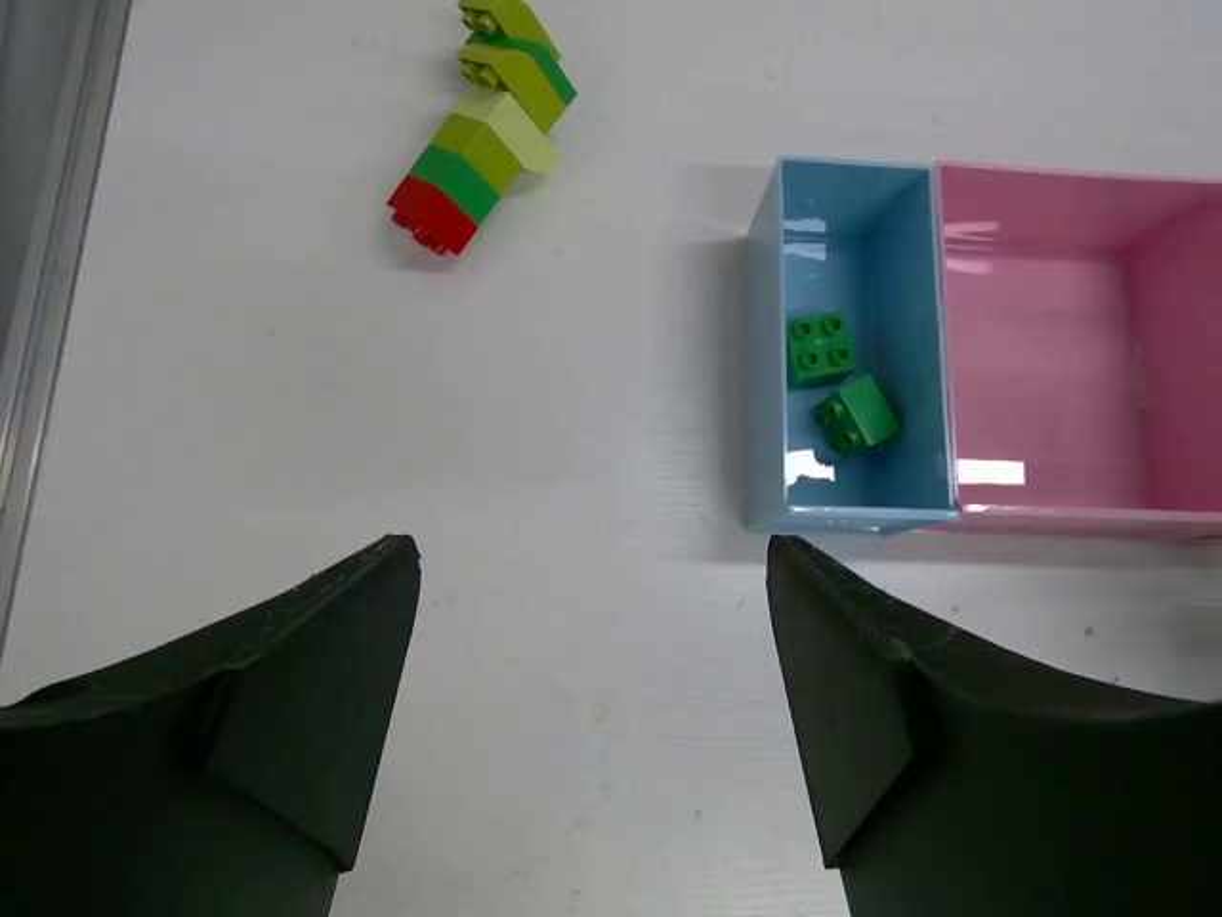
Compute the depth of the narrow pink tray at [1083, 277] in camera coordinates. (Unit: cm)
Roughly 41.4 centimetres
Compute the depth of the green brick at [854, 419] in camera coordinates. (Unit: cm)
Roughly 35.9 centimetres
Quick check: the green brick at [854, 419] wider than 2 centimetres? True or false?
True
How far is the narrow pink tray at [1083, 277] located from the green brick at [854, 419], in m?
Roughly 0.177 metres
